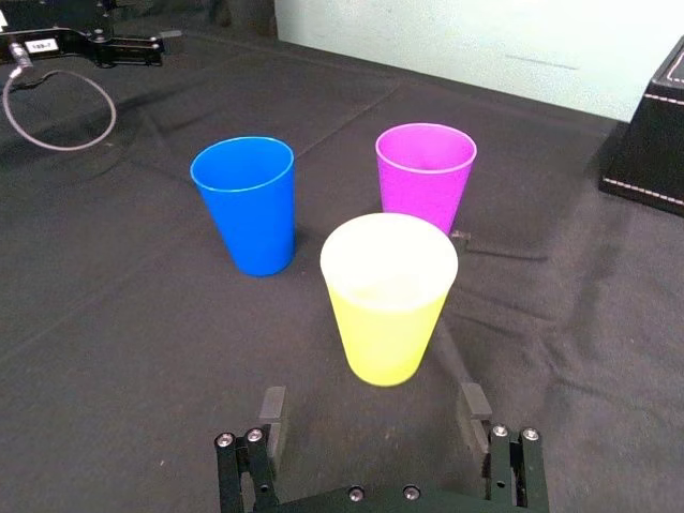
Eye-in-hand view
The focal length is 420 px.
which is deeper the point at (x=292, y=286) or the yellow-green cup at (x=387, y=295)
the point at (x=292, y=286)
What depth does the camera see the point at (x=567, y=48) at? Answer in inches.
I'd say 26.4 inches.
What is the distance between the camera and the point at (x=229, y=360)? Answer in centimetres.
Looks like 25.6 centimetres.
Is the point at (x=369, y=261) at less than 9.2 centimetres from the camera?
no
